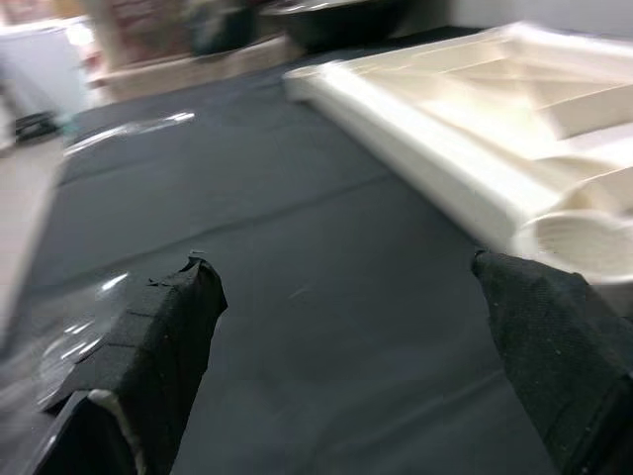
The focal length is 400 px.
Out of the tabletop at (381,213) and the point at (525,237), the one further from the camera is the tabletop at (381,213).
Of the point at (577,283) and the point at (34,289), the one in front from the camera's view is the point at (577,283).
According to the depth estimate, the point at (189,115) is 59.1 cm from the camera.
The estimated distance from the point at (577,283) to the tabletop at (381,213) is 23.9 cm.
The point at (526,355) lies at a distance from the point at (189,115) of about 59.9 cm.
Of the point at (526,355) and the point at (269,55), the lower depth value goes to the point at (526,355).
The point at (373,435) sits 16.6 cm from the camera.
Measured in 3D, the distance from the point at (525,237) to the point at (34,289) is 32.6 cm.
